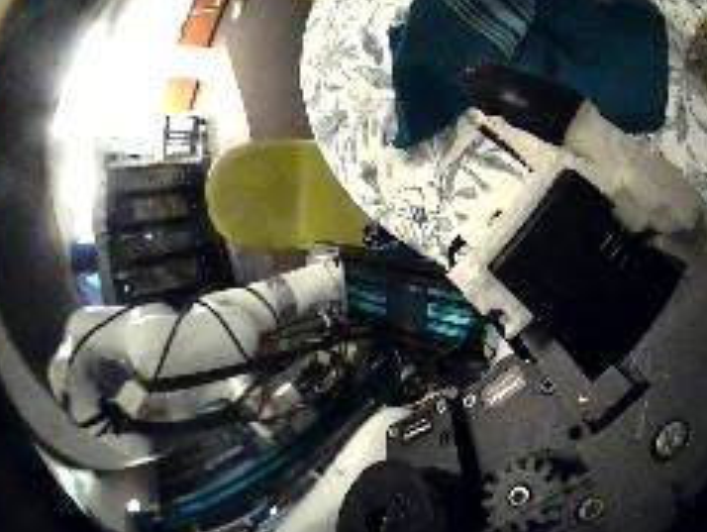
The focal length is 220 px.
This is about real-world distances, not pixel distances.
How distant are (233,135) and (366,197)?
112.41 inches

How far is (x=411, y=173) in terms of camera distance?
0.979 feet

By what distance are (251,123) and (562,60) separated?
2.601 m

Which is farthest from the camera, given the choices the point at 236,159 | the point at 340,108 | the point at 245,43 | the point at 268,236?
the point at 245,43

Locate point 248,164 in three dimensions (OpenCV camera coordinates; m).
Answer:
(-0.433, -0.385, 0.815)

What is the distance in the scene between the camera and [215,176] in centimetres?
77.2

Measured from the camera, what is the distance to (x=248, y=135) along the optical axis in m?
2.062

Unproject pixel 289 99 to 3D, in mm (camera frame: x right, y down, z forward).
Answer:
(-558, -1295, 1496)

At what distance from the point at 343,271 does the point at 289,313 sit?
0.515 ft

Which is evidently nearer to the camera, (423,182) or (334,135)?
(423,182)

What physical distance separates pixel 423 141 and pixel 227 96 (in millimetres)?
3461

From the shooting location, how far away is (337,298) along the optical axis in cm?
55.7

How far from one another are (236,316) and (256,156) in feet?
2.353

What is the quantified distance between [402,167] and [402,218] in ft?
0.250

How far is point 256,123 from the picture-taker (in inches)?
74.83

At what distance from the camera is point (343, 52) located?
0.306 m

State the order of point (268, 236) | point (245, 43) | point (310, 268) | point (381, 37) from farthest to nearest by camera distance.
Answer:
point (245, 43) → point (268, 236) → point (310, 268) → point (381, 37)

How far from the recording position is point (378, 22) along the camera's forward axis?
0.796 ft

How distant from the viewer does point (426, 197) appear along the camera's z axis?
0.295 m

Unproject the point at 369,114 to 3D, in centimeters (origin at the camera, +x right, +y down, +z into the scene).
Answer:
(2.1, -24.1, 31.3)

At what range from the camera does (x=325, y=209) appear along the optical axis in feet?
3.432

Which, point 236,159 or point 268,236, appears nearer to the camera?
point 236,159

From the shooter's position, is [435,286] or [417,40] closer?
[417,40]
